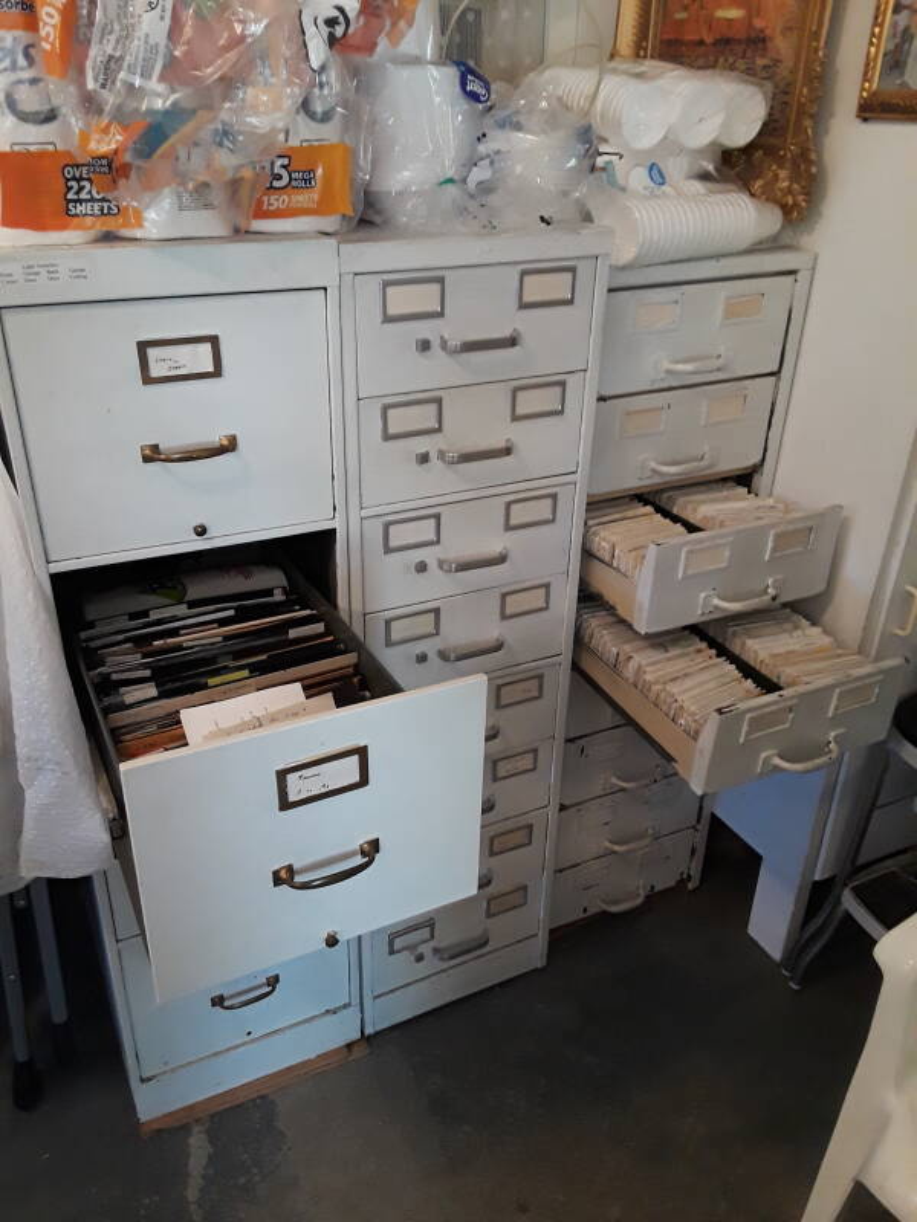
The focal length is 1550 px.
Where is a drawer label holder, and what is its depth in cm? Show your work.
Pixel: (323, 778)
Edge pixels: (277, 793), (369, 761)
Span in the image = √((369 - 277)² + (793 - 761)²) = 97 px
True span ≈ 9.0 cm
Distance = focal length × true span / span in the image = 1550 × 9.0 / 97 = 143.8 cm
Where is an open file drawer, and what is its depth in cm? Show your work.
Pixel: (303, 825)
Edge pixels: (141, 905), (483, 737)
Span in the image = √((483 - 141)² + (905 - 737)²) = 381 px
True span ≈ 36.0 cm
Distance = focal length × true span / span in the image = 1550 × 36.0 / 381 = 146.5 cm
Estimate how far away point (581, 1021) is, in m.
2.09
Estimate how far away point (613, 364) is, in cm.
182.8
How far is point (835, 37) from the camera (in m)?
1.80
